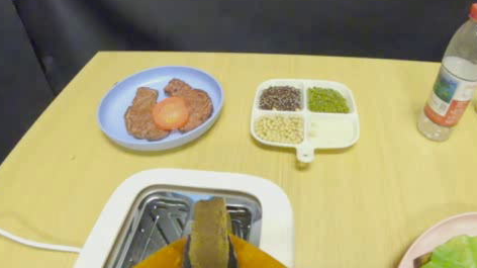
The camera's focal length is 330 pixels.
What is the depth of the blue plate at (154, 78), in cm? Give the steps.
Actual size ≈ 20.7 cm
Edges: (99, 124), (222, 93)
Apparent size = √((222 − 99)² + (124 − 93)²) = 127 px
Depth = focal length × actual size / apparent size = 330 × 20.7 / 127 = 53.8 cm
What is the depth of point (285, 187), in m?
0.389
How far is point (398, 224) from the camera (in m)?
0.321
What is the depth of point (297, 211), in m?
0.355
